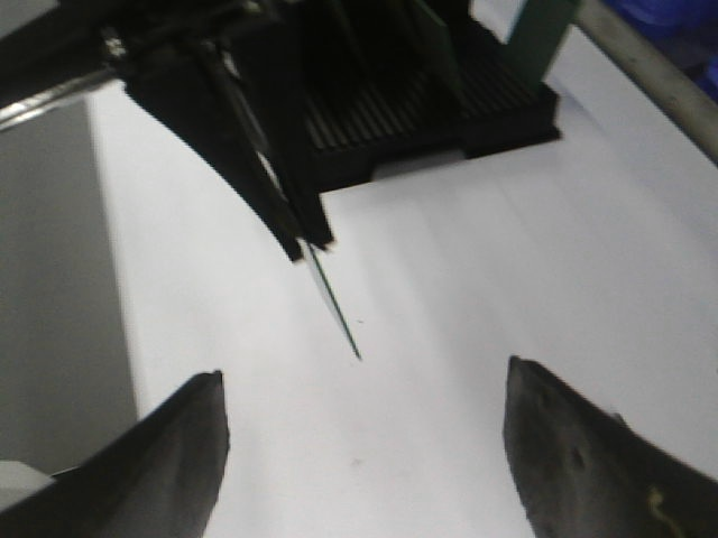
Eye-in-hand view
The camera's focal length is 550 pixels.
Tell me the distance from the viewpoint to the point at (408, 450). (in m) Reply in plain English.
The point at (408, 450) is at a depth of 0.322 meters.
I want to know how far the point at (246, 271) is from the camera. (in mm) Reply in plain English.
Measured from the camera, the point at (246, 271) is 383 millimeters away.
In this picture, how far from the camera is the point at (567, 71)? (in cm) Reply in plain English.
Seen from the camera, the point at (567, 71) lies at a depth of 53.8 centimeters.
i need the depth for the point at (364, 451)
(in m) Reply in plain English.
The point at (364, 451) lies at roughly 0.320 meters from the camera.
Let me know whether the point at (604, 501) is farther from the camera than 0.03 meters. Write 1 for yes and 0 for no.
1
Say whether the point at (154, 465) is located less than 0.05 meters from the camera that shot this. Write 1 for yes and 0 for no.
0
